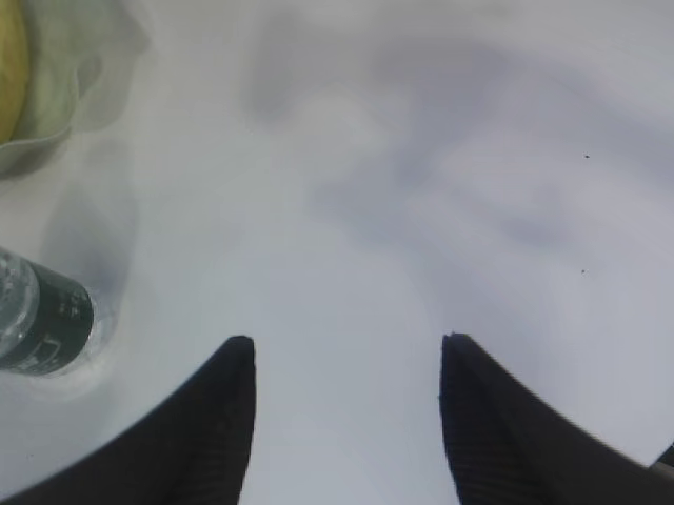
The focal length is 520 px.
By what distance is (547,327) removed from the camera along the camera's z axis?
32.2 cm

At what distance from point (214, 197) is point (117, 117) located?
0.335 feet

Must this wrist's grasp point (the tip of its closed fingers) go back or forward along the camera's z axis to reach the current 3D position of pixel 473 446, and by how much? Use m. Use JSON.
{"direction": "back", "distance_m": 0.026}

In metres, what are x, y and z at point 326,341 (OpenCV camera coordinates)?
(-0.007, 0.067, 0.325)

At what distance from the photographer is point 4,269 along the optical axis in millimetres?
238

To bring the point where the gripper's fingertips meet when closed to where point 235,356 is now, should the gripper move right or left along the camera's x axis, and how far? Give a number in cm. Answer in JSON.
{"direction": "left", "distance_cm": 2.3}

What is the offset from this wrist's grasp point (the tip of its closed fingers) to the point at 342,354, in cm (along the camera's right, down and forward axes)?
(0.1, 4.2, 20.1)

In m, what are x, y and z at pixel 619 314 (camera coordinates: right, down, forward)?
(0.175, 0.049, 0.324)

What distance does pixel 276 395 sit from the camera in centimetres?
31.5

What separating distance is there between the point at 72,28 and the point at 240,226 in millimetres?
208

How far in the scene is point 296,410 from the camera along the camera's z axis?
0.311m

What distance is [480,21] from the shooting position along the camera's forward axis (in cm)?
40.4

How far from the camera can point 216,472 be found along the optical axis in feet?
0.297

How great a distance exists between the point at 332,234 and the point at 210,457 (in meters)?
0.266

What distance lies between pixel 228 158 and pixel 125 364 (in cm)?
15.3

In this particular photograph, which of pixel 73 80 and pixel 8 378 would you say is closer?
pixel 8 378

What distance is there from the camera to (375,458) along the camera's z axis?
30.1cm

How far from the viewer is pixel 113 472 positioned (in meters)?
0.068

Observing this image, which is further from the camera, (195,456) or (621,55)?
(621,55)

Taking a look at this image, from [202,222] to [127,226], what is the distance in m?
0.051

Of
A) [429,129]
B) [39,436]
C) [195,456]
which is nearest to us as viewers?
[195,456]

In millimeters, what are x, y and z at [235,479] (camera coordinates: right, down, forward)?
(-20, 48, 103)

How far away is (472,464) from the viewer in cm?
9.6

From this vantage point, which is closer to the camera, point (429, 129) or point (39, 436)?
point (39, 436)

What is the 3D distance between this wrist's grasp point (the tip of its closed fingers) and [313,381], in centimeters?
20.5

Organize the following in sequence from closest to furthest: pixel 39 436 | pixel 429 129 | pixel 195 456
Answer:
1. pixel 195 456
2. pixel 39 436
3. pixel 429 129

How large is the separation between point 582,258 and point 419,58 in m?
0.187
